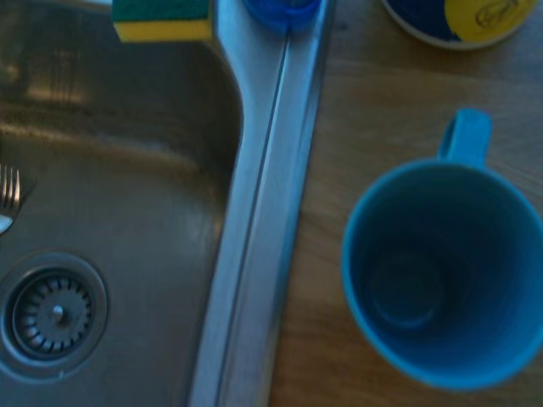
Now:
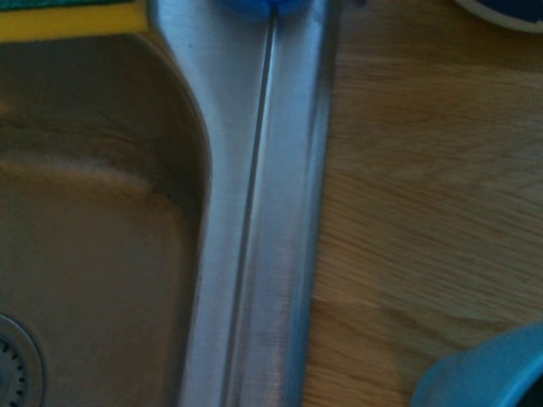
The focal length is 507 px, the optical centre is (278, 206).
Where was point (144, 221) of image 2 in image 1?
[191, 192]
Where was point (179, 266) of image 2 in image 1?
[214, 227]
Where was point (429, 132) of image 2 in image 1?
[382, 109]
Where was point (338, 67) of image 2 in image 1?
[327, 67]
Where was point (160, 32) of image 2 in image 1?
[219, 41]
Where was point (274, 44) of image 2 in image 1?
[287, 50]
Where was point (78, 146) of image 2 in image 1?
[149, 132]
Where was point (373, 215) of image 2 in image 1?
[342, 157]
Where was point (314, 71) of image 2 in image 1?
[310, 67]
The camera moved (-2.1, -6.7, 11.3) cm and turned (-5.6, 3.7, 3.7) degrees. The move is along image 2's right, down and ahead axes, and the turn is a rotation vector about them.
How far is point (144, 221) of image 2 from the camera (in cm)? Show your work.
In image 1: (191, 192)
Lens distortion: small
Corrected for the turn = (191, 192) rotated by (5.6, -3.7, -3.7) degrees = (154, 148)
Disparity in y = 148 - 221 = -73 px
Pixels from centre = 148 - 206 = -58 px
Depth = (focal length * move down - pixels from centre * move ahead) / disparity = (507 * (-6.7) - (-58) * 11.3) / (-73) = (-3396.9 - (-655.4)) / (-73) = -2741.5 / (-73) = 37.6 cm
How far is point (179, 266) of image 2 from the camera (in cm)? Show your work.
In image 1: (214, 227)
Lens distortion: small
Corrected for the turn = (214, 227) rotated by (5.6, -3.7, -3.7) degrees = (180, 183)
Disparity in y = 183 - 266 = -83 px
Pixels from centre = 183 - 206 = -23 px
Depth = (focal length * move down - pixels from centre * move ahead) / disparity = (507 * (-6.7) - (-23) * 11.3) / (-83) = (-3396.9 - (-259.9)) / (-83) = -3137 / (-83) = 37.8 cm
